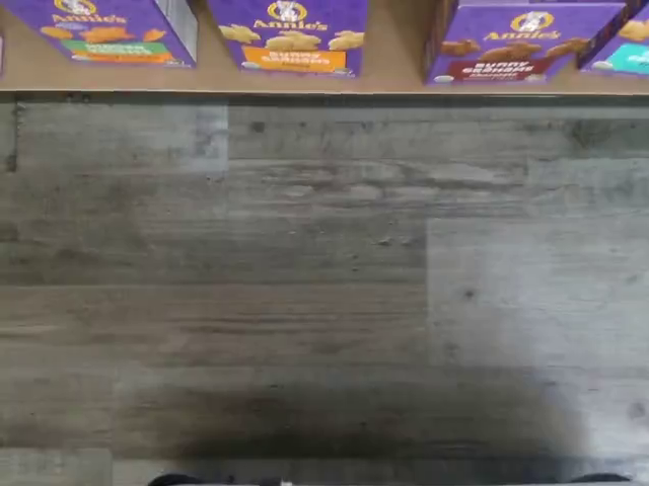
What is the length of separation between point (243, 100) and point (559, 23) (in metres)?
0.386

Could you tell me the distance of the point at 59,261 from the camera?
29.84 inches

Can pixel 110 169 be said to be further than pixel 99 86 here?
Yes

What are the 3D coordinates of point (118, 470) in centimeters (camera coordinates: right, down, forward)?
(-26.0, 26.2, 74.5)

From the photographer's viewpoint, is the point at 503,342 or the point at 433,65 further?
the point at 503,342

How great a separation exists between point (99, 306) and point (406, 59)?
0.471 metres

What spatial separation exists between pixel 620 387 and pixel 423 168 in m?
0.357

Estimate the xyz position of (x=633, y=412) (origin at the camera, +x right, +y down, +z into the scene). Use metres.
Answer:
(0.363, 0.192, 0.745)

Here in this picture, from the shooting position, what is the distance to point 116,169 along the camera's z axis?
30.07 inches

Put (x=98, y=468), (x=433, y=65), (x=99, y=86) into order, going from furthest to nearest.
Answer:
(x=98, y=468) → (x=99, y=86) → (x=433, y=65)

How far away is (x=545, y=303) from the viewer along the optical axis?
0.752m

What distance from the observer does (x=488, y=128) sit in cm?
76.4

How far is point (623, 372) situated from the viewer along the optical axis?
748 mm

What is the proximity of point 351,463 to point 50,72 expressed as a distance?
57.6 centimetres

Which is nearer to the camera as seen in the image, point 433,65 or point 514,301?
point 433,65

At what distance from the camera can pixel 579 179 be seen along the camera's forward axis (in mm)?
760

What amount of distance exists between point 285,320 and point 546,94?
0.405 meters

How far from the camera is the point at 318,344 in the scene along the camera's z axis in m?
0.751

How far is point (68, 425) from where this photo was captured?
74.8 centimetres

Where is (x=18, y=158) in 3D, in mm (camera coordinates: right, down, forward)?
(-391, -119, 765)

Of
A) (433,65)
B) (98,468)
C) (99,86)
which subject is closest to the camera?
(433,65)

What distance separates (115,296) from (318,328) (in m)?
0.254

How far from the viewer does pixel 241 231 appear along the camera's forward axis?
2.489ft
